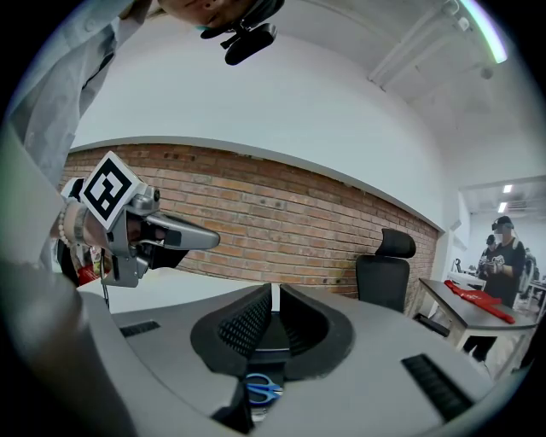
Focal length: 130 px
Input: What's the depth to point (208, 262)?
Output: Looking through the camera, point (208, 262) is about 25.9 inches away.
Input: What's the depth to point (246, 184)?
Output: Looking through the camera, point (246, 184) is about 27.5 inches away.
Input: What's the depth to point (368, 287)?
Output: Looking through the camera, point (368, 287) is about 25.3 inches away.
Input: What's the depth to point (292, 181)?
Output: Looking through the camera, point (292, 181) is about 29.3 inches away.
